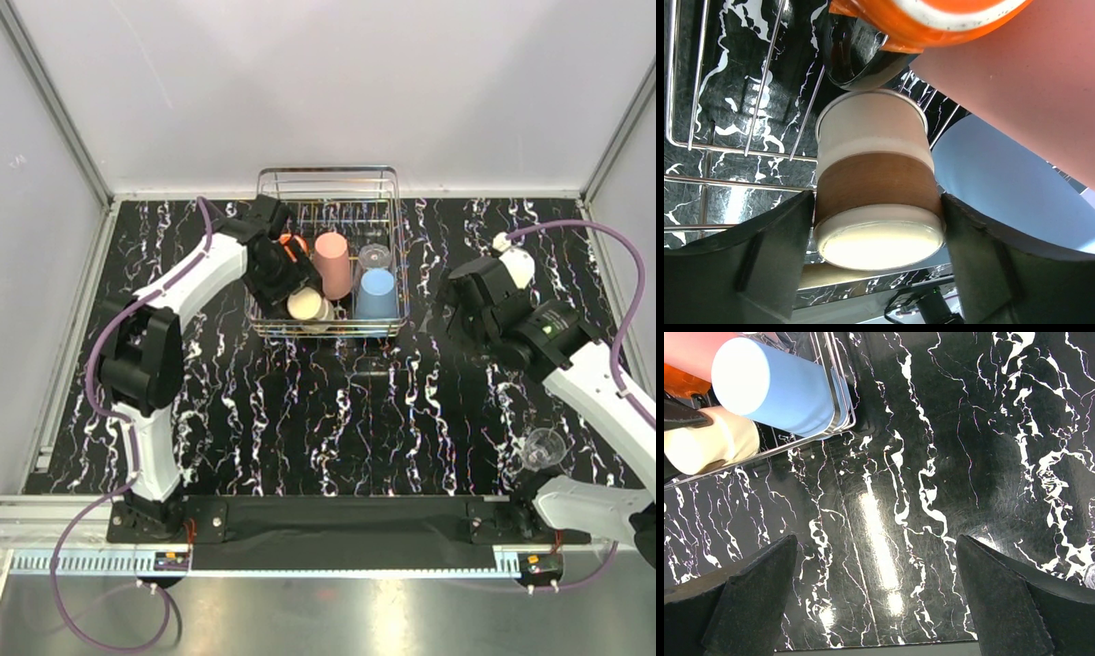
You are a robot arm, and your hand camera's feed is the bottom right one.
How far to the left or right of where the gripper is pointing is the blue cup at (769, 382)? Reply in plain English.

8.6 centimeters to the left, roughly.

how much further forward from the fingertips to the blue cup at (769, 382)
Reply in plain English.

Close to 13.9 centimeters.

